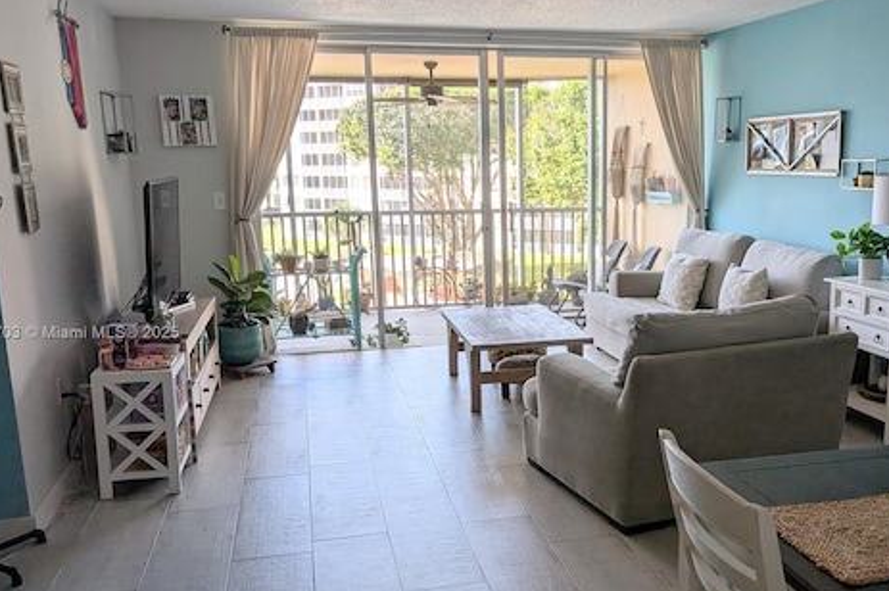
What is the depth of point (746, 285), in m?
5.223
